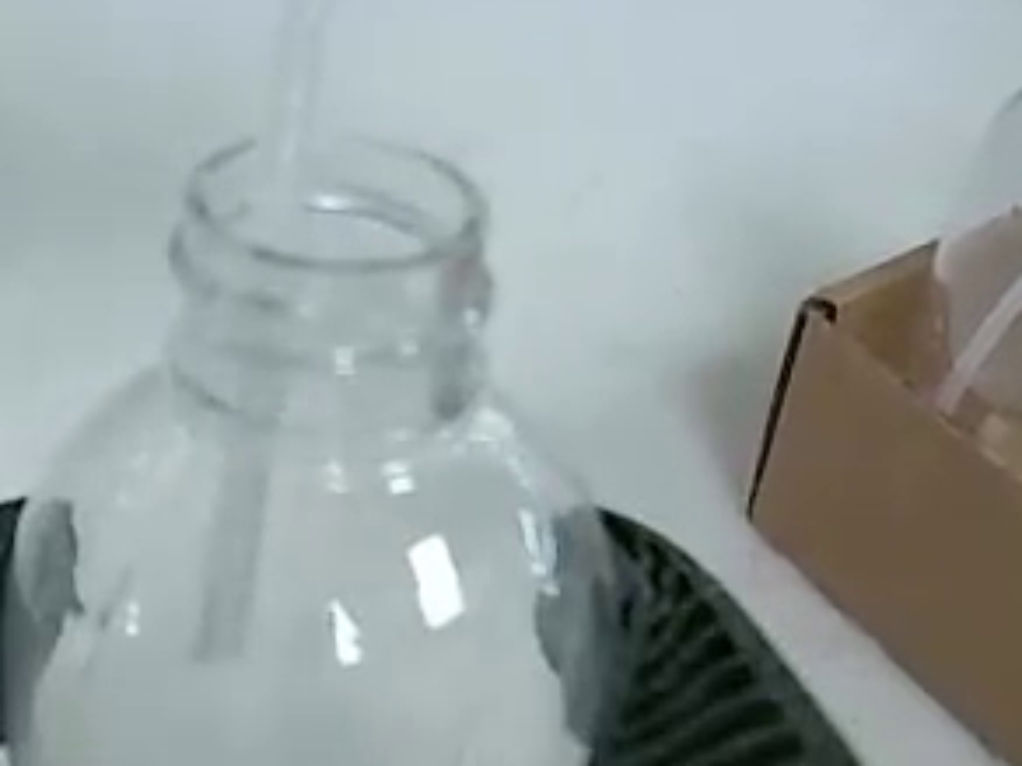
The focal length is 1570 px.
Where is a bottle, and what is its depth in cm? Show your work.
Position in the image: (306, 589)
Edges: (5, 641), (600, 641)
Size in pixels = 600 - 5 = 595 px
Physical size ≈ 4.7 cm
Distance = focal length × physical size / size in pixels = 1570 × 4.7 / 595 = 12.4 cm
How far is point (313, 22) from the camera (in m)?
0.408
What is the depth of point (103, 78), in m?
0.389
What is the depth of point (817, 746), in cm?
9.9
